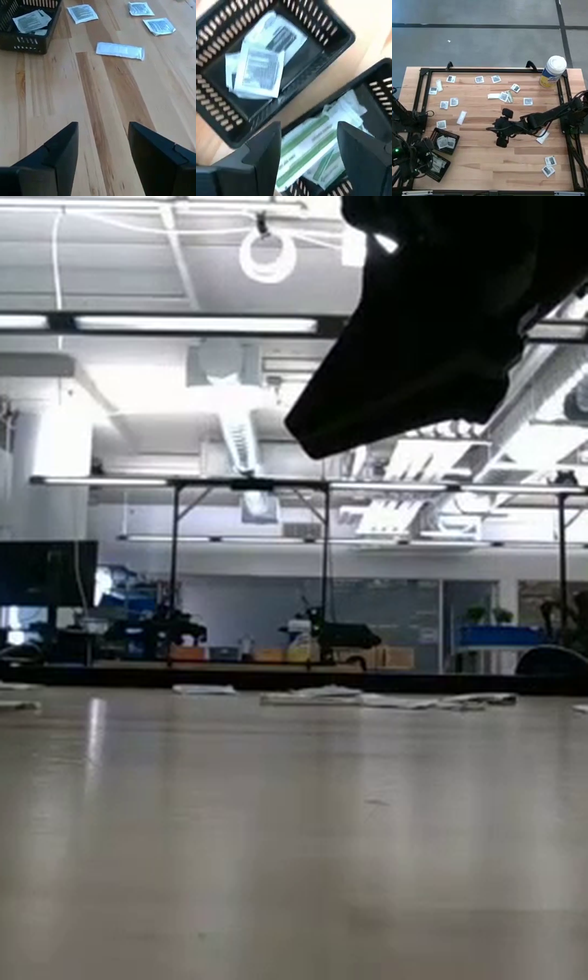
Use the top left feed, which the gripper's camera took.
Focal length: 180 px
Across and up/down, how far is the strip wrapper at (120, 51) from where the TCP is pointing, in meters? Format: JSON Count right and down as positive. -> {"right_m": 0.046, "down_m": -0.022}
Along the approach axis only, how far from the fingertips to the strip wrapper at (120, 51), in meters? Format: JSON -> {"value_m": 0.237}
